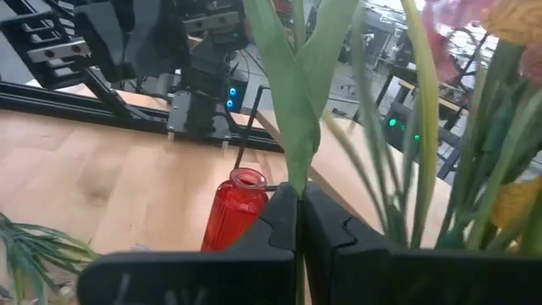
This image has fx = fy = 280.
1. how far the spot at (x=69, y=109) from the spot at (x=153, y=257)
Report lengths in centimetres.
56.6
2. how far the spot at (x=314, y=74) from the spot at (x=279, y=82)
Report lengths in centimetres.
1.3
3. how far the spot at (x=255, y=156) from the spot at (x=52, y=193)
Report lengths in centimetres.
33.7
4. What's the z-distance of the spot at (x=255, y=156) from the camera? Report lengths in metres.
0.571
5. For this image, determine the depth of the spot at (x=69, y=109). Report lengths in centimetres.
48.1
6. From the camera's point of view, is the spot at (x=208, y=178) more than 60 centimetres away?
No
